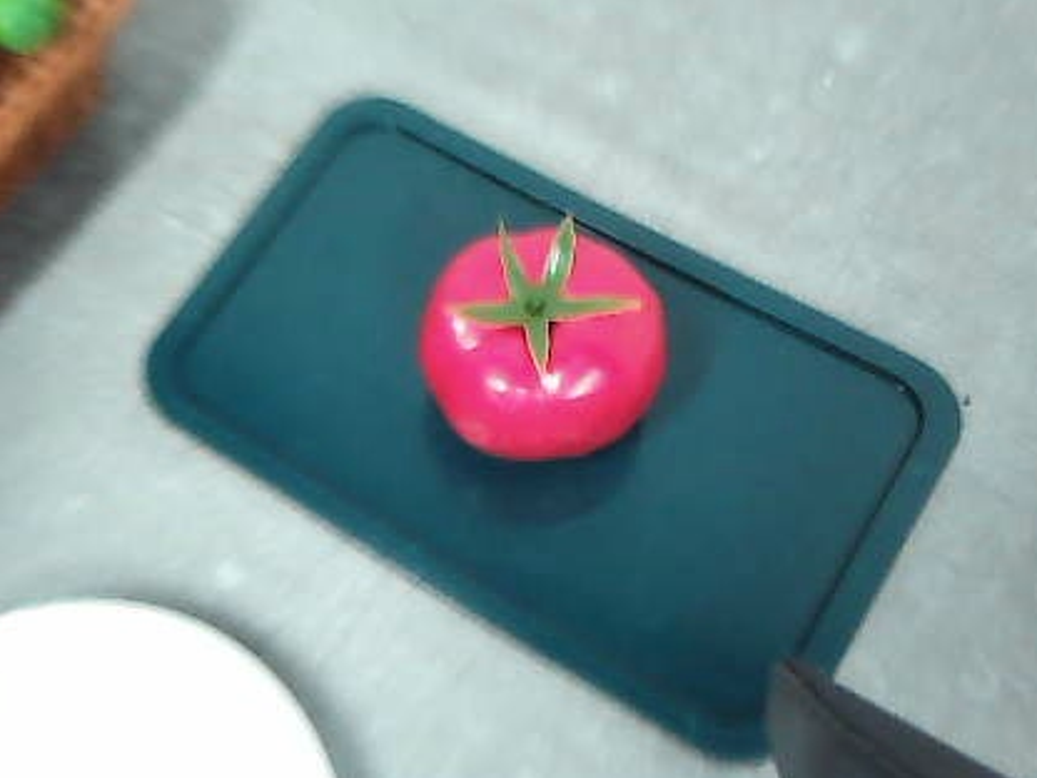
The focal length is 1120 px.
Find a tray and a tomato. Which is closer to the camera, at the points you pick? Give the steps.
Tray: pixel (714, 547), depth ~ 38.8 cm
Tomato: pixel (542, 347), depth ~ 34.4 cm
Comparison: 34.4 < 38.8
Closer: tomato
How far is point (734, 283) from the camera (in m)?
0.42
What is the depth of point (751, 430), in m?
0.40
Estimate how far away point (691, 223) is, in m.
0.44
